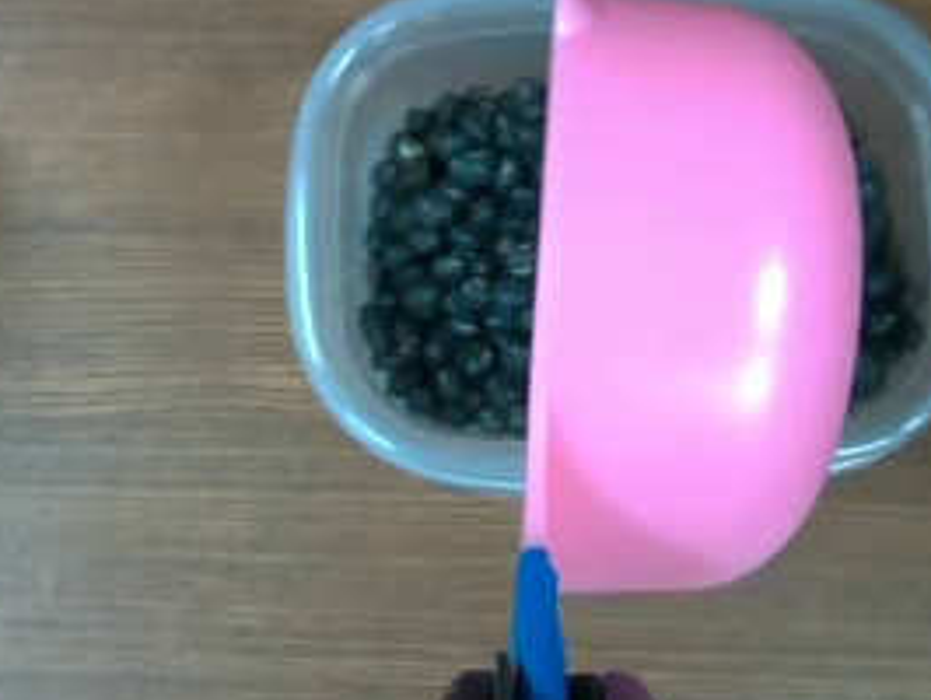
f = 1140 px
Calculate the distance from the bowl at (460, 36) to the pink scoop at (698, 187). Reply in plain English. -> Around 0.178 m.
Which is the more distant of the bowl at (460, 36) and the pink scoop? Reply in plain English. -> The more distant is the bowl.
how big is the pink scoop lengthwise
Reply in plain English. -> Approximately 0.060 m.
